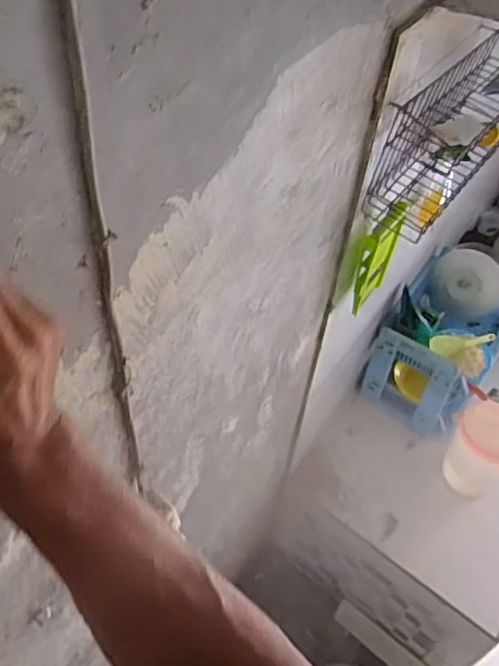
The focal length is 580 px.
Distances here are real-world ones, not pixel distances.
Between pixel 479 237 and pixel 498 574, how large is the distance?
106.6 centimetres

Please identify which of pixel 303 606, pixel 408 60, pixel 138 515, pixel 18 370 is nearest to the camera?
pixel 18 370

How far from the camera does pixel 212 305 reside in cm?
69.6

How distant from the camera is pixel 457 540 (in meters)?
1.69

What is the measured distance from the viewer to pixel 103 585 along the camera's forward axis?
0.35 metres

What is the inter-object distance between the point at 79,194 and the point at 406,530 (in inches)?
61.03

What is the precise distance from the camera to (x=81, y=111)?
35.0cm

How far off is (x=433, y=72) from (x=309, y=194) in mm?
307

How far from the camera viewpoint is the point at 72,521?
331 mm

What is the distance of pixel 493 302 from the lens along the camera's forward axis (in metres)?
1.79

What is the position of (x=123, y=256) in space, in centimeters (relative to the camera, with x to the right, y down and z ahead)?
(-10.9, -6.7, 48.6)

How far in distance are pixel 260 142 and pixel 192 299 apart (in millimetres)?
192

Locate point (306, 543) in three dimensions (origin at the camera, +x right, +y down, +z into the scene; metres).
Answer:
(0.164, 0.615, 1.877)

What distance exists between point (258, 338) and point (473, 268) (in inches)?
44.58

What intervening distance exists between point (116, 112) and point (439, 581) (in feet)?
5.32

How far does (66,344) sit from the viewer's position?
49.1 centimetres

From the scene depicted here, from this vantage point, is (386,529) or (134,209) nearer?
(134,209)

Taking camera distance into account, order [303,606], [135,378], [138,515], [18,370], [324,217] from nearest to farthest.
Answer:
[18,370] < [138,515] < [135,378] < [324,217] < [303,606]

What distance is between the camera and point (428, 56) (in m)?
0.81

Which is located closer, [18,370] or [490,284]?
[18,370]

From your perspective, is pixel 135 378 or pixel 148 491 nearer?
pixel 135 378

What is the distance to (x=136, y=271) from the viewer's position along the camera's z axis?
0.52 m

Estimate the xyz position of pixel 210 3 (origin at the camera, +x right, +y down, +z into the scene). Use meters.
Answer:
(-0.029, -0.245, 0.394)
